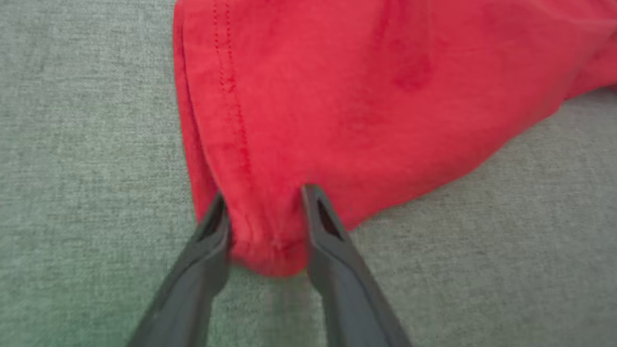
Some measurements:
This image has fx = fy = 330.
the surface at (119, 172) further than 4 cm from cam Yes.
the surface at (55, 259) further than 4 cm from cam Yes.
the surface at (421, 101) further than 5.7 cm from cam Yes.
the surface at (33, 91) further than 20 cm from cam No.
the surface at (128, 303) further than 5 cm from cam Yes.
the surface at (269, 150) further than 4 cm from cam Yes.
